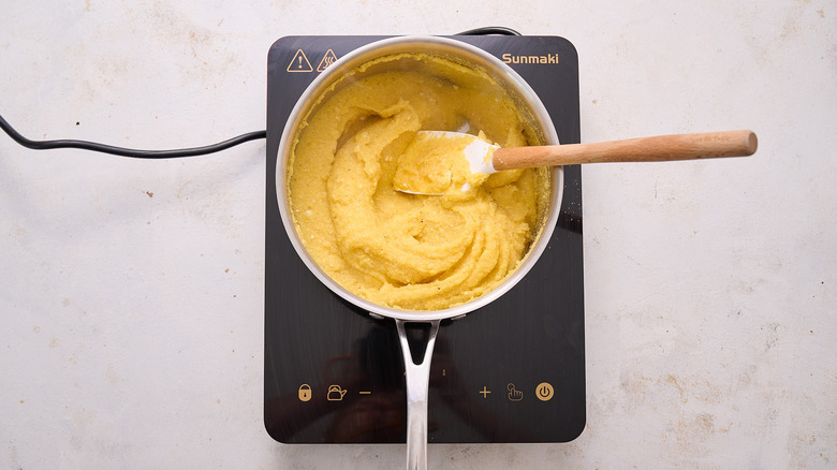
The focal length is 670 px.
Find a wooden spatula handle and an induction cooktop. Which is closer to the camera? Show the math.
Wooden spatula handle: pixel (631, 150), depth: about 47.1 cm
Induction cooktop: pixel (470, 351), depth: about 59.2 cm
Comparison: 47.1 < 59.2
Closer: wooden spatula handle
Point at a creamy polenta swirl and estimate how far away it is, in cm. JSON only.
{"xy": [401, 222], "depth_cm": 58.0}
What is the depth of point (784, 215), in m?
0.656
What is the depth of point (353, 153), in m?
0.583
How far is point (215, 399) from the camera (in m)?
0.637
